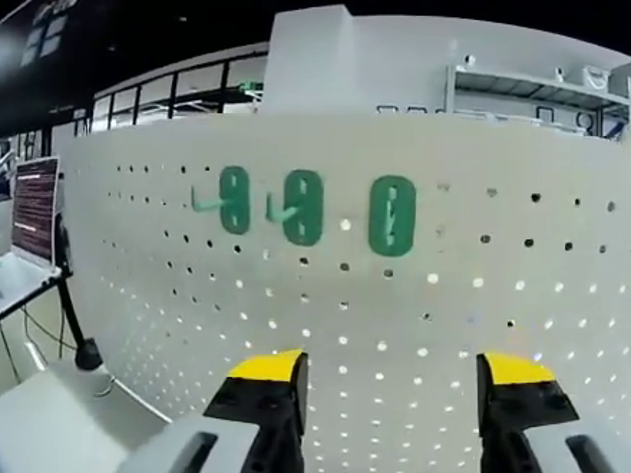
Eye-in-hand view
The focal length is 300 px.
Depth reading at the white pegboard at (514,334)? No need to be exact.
6 inches
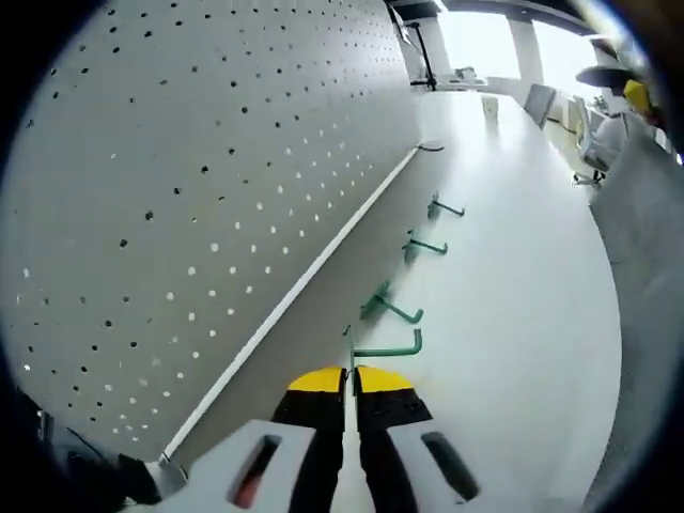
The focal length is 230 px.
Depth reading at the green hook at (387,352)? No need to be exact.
7 inches
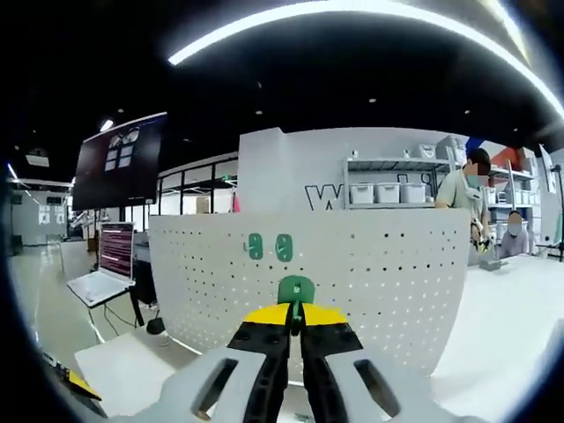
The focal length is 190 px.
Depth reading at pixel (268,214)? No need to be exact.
12 inches
